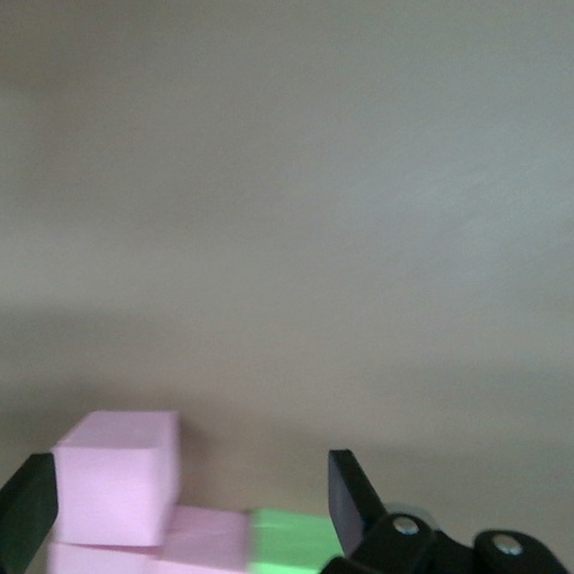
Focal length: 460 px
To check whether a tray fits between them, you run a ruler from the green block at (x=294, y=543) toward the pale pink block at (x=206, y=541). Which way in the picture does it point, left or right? Left.
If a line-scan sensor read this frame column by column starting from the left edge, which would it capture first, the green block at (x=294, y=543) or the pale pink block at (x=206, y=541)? The pale pink block.
